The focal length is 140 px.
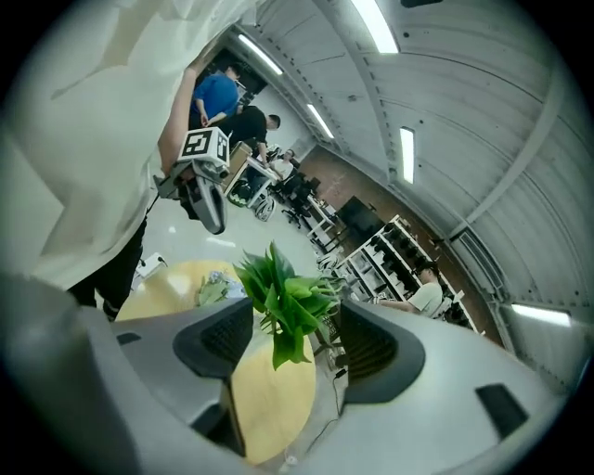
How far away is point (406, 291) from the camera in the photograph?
2183 mm

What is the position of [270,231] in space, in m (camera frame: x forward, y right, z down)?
(2.590, -0.456, -0.016)

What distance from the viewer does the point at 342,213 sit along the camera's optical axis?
3.697m

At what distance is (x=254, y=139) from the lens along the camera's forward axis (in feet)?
6.235

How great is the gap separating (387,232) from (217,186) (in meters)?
3.194

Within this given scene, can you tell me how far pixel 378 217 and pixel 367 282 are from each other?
154.9cm

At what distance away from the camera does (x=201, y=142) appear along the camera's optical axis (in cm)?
19.2

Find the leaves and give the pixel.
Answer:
[283,301]

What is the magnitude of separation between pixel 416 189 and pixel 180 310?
411.9 cm

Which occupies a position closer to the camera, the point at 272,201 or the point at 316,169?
the point at 272,201

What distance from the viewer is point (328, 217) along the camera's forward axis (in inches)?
155.35

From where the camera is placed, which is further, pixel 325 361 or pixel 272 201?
pixel 272 201

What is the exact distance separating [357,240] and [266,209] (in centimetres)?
232.4

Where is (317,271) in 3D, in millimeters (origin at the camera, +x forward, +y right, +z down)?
(2852, 478, 818)

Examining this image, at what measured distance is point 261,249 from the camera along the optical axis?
2.033 metres

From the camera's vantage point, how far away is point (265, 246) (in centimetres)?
216.7

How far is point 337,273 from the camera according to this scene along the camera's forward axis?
308.2 centimetres

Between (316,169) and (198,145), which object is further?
(316,169)
